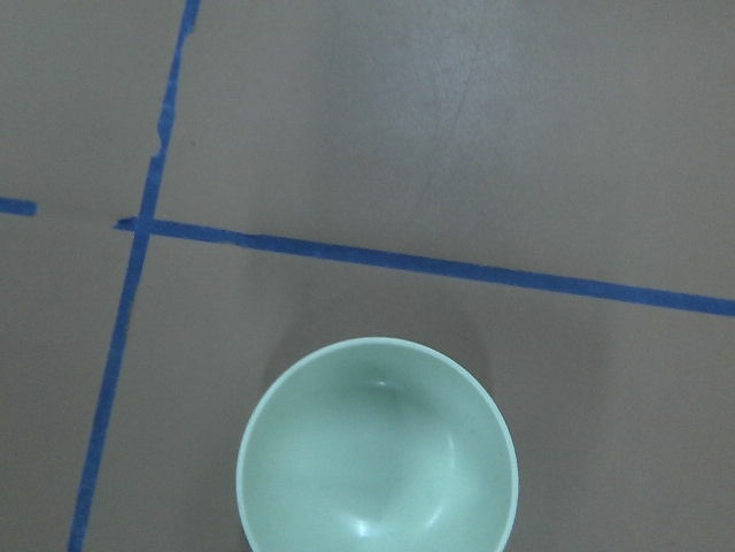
If I'm looking through this camera, how far away is the point at [2, 268]? A rough figure will do. 33 cm
please estimate depth for the point at [605, 33]
A rough figure will do. 33 cm
I'd like to know the distance between the point at [284, 359] and the point at [226, 303]. A rough figure will do. 5 cm
Report the depth value at the point at [225, 212]. A rough figure will do. 33 cm
If I'm looking through this camera, how far away is the point at [637, 449]? A rough figure will do. 31 cm
